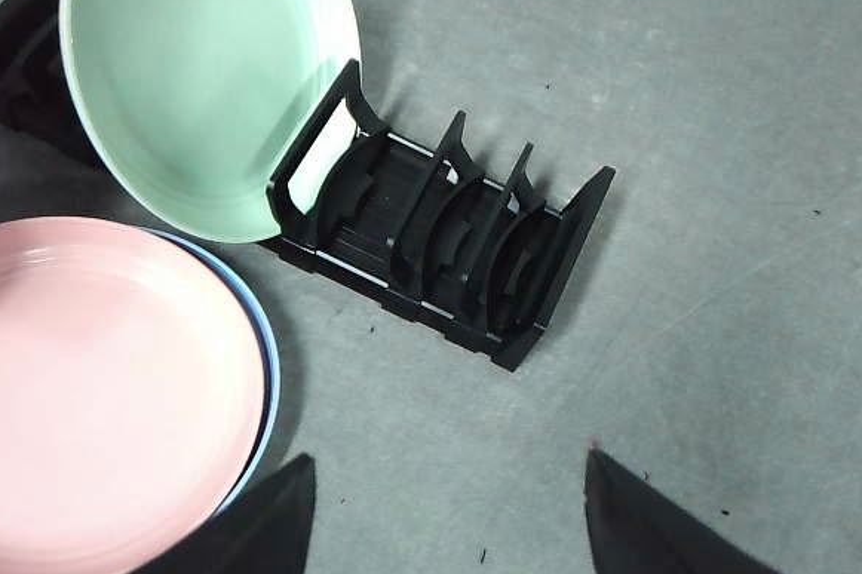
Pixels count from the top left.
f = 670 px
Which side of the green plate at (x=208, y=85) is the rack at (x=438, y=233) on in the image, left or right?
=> right
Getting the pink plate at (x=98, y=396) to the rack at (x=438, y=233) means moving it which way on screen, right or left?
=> right
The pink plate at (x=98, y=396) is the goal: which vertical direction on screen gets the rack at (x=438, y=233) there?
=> down
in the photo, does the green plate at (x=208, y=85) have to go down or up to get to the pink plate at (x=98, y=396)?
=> down
